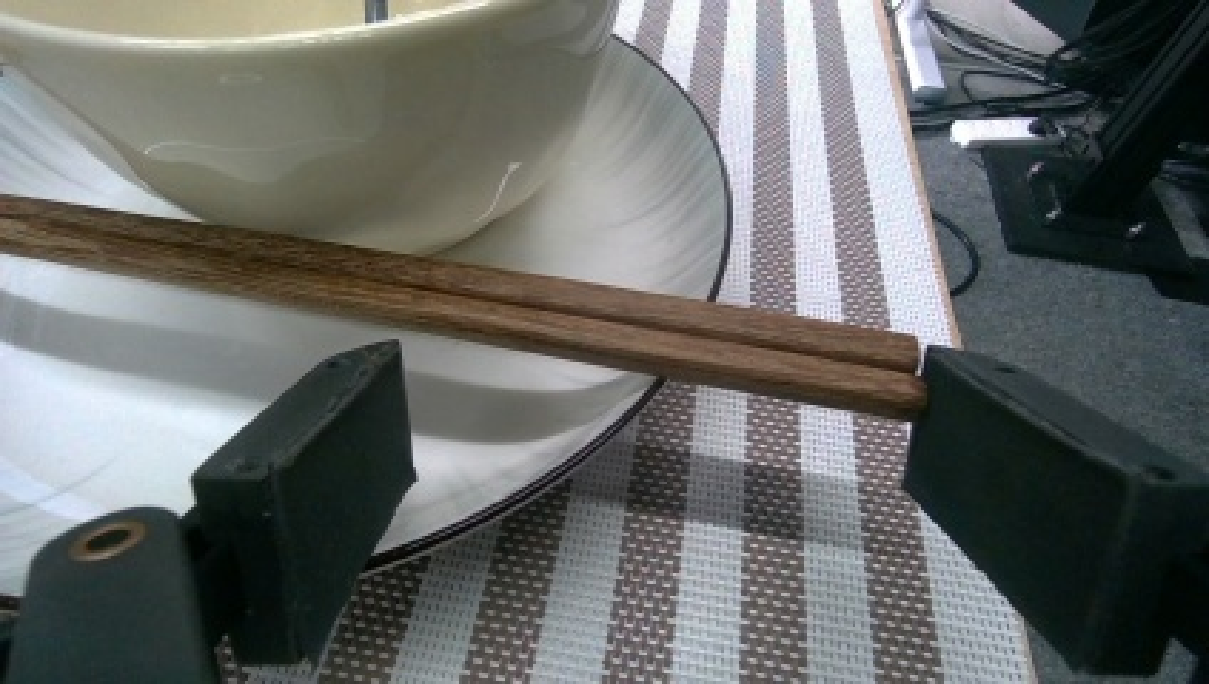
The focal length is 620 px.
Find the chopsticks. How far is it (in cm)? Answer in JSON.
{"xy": [471, 306], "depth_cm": 9.0}
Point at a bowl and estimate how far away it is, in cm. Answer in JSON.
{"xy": [286, 115], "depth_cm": 8.8}
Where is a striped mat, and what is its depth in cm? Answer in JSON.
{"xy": [771, 542], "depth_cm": 11.6}
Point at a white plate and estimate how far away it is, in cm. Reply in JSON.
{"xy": [637, 215], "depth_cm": 15.3}
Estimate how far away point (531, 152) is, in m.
0.12
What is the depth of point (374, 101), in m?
0.09
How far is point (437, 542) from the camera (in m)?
0.08
